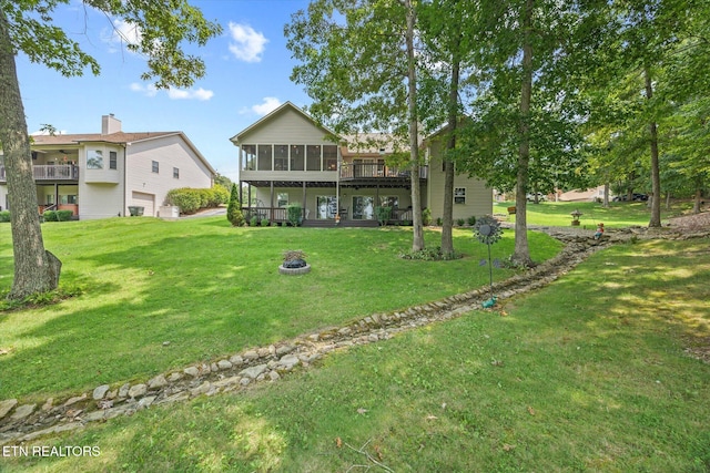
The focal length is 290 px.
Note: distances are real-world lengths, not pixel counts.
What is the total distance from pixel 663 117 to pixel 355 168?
1361 centimetres

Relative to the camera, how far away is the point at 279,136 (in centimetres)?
1939

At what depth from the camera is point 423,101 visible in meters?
9.74

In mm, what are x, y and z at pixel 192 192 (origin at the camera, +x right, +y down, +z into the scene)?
(-14715, -4018, 26500)

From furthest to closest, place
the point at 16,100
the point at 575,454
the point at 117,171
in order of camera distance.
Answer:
the point at 117,171, the point at 16,100, the point at 575,454

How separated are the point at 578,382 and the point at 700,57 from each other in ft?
30.9

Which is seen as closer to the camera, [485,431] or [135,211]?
[485,431]

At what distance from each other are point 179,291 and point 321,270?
12.3ft

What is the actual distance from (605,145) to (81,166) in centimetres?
3332

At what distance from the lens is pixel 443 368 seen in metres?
3.94

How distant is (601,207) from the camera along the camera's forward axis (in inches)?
1302

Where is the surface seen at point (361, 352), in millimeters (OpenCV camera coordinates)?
(93, 1775, 4461)

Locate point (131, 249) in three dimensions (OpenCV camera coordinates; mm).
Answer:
(-8294, 494, 10859)

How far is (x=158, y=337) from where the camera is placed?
4859 millimetres

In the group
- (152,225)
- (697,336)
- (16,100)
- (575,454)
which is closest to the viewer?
(575,454)

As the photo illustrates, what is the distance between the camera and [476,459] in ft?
8.19

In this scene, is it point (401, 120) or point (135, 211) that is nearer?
point (401, 120)

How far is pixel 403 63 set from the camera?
1135 centimetres

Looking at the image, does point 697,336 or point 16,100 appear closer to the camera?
point 697,336

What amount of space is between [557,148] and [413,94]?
5064 mm

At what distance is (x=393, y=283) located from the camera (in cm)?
804

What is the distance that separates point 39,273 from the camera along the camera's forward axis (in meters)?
6.34

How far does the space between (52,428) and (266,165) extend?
717 inches
